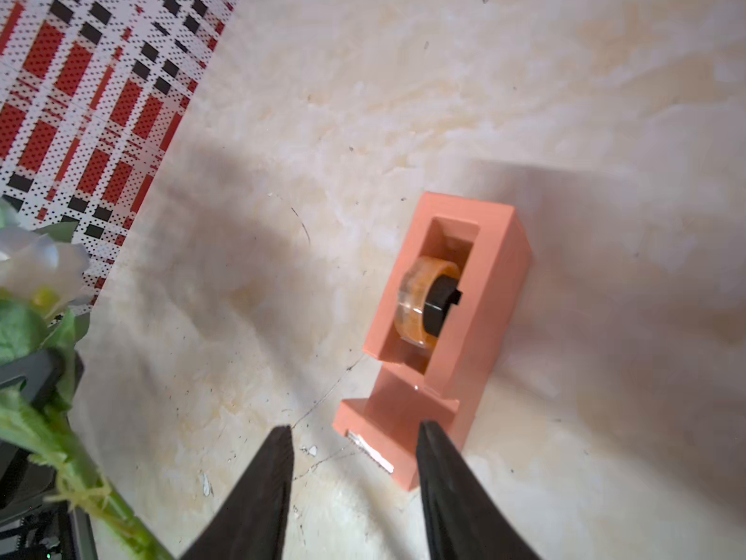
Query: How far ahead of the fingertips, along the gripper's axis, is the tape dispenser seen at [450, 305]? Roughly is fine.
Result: 2 in
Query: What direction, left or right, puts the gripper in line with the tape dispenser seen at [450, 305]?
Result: right
